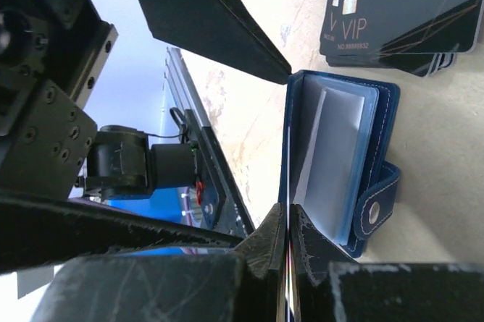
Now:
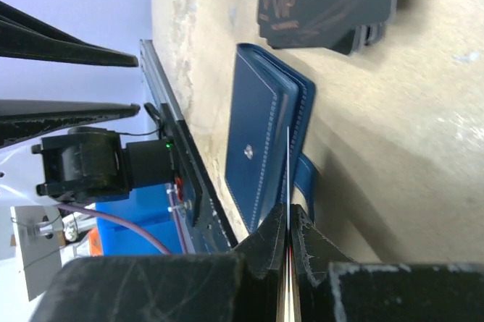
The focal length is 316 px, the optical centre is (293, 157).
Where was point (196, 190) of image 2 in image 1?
[220, 195]
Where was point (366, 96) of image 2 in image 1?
[430, 114]
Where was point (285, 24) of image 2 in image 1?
[353, 45]
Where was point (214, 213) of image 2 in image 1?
[237, 218]
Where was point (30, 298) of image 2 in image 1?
[21, 296]
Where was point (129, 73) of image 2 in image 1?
[152, 77]
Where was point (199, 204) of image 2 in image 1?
[221, 209]
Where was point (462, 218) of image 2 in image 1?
out of view
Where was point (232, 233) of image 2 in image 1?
hidden
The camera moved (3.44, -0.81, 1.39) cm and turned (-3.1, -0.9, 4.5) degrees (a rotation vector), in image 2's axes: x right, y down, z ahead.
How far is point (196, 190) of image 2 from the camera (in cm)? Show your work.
Same point in image 1: (220, 195)
Lens distortion: small
With the camera's turn undone = (220, 195) rotated by (3.1, 0.9, -4.5) degrees = (228, 183)
Shift in x = 228 - 196 = 32 px
Pixels from centre = 228 - 293 = -65 px
Depth = (focal length * move right - pixels from centre * move ahead) / shift = (316 * 3.44 - (-65) * 1.39) / 32 = (1087.04 - (-90.35)) / 32 = 1177.39 / 32 = 36.8 cm
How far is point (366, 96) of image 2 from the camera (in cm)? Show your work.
Same point in image 1: (430, 114)
Lens distortion: small
With the camera's turn undone = (430, 114) rotated by (3.1, 0.9, -4.5) degrees = (433, 85)
Shift in x = 433 - 366 = 67 px
Pixels from centre = 433 - 293 = 140 px
Depth = (focal length * move right - pixels from centre * move ahead) / shift = (316 * 3.44 - 140 * 1.39) / 67 = (1087.04 - 194.6) / 67 = 892.44 / 67 = 13.3 cm
